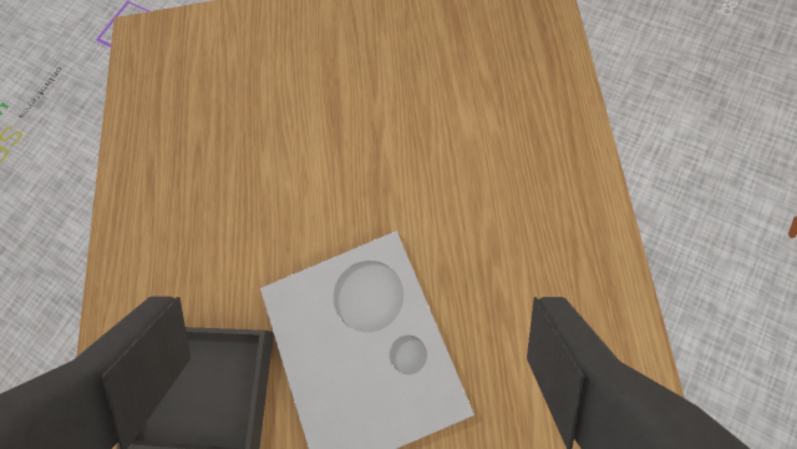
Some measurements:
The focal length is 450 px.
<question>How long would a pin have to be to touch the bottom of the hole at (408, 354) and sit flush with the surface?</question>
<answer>8 millimeters</answer>
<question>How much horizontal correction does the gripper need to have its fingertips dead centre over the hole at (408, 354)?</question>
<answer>7 millimeters</answer>
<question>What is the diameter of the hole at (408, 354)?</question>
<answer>27 millimeters</answer>
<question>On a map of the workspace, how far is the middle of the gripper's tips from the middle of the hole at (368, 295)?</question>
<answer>51 millimeters</answer>
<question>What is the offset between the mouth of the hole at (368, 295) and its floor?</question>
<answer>6 millimeters</answer>
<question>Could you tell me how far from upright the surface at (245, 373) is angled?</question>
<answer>90 deg</answer>
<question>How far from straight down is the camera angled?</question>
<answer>18 deg</answer>
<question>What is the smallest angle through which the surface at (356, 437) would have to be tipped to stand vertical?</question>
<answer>90 deg</answer>
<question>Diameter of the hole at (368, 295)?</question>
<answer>53 millimeters</answer>
